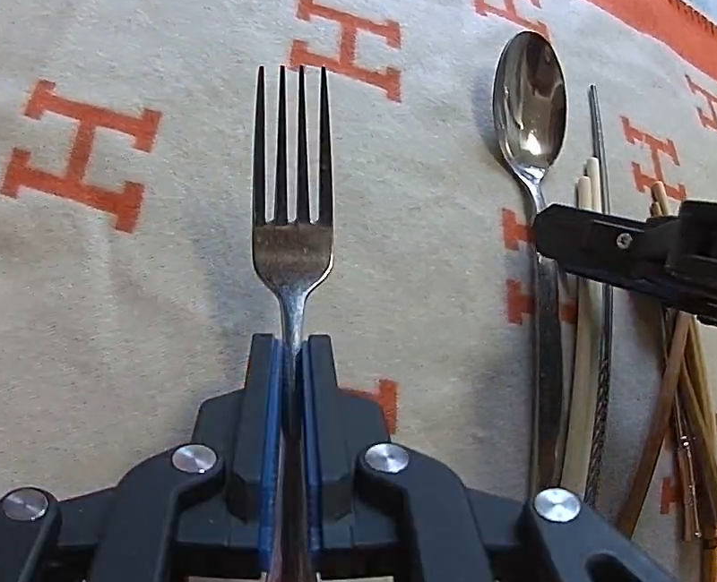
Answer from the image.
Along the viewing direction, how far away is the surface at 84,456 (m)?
0.131 m
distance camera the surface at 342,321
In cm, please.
16.9 cm
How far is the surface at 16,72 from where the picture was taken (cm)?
15.0 cm
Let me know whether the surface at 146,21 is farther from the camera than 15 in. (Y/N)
N
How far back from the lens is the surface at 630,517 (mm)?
183 mm
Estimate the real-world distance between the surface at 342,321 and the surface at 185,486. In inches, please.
4.0 in
